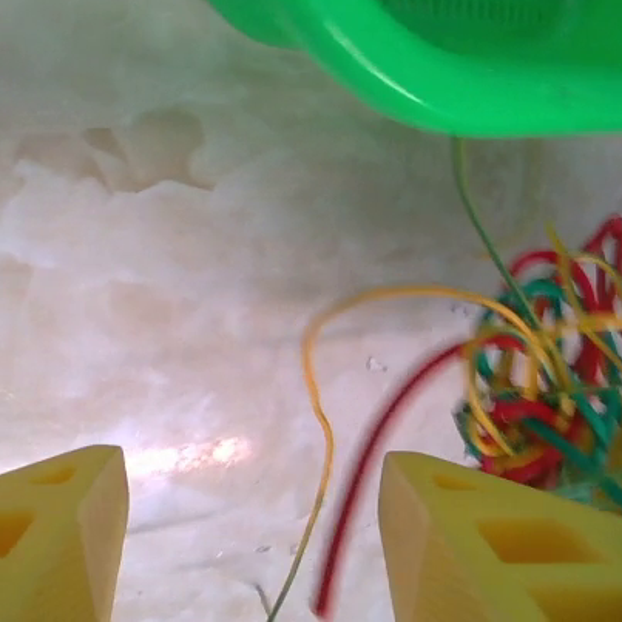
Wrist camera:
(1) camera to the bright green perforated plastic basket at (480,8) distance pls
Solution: about 0.254 meters
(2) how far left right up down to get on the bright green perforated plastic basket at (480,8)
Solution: right: 0.095 meters, up: 0.054 meters
